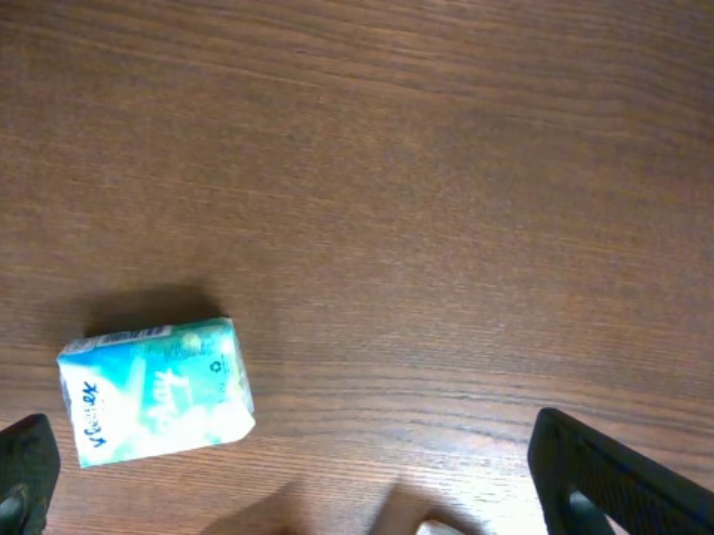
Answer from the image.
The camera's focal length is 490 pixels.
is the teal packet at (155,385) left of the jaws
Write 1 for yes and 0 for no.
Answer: 1
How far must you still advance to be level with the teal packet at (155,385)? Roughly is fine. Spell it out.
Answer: nine centimetres
